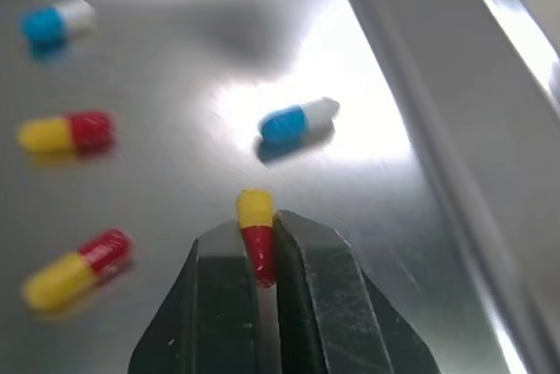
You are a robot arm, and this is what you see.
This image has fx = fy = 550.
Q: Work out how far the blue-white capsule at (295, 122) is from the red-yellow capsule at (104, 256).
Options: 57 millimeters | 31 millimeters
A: 57 millimeters
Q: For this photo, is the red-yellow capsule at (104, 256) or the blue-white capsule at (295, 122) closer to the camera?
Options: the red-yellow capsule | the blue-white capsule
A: the red-yellow capsule
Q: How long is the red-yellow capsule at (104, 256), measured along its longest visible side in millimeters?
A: 24 millimeters
